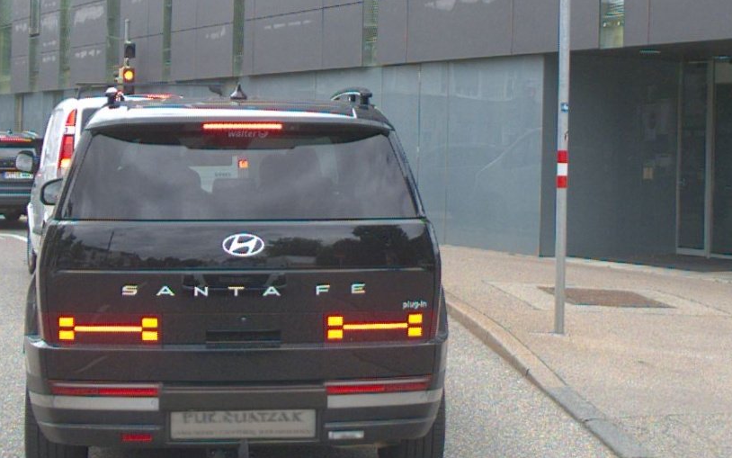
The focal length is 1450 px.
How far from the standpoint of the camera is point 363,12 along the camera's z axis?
984 inches

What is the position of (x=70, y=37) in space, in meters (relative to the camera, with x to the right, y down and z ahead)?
(-8.24, -5.08, 40.03)

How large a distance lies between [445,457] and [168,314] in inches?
64.8

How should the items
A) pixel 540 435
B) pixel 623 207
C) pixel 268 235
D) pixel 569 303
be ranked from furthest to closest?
pixel 623 207
pixel 569 303
pixel 540 435
pixel 268 235

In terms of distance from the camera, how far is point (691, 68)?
22.0m

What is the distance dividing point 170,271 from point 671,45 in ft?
45.4

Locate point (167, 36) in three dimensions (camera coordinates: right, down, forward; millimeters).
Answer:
(-4594, -4250, 33329)

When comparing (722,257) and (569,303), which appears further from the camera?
(722,257)

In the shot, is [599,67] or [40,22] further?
[40,22]

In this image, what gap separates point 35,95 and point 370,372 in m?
38.8

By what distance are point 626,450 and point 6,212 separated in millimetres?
19226

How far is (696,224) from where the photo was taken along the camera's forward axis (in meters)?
22.2

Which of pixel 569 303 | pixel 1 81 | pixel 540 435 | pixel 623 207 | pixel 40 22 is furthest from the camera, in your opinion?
pixel 1 81

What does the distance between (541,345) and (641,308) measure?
113 inches

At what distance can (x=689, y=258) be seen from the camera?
20.9 meters

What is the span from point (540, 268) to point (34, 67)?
28412mm

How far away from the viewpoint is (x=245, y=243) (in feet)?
18.7

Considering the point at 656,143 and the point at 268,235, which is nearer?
the point at 268,235

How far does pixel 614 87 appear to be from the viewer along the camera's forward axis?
21279 millimetres

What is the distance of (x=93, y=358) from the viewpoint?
5.77 meters

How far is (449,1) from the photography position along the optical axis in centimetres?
2272

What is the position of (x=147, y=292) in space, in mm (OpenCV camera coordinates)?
(-865, 241, 5719)

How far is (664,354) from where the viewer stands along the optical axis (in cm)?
1038
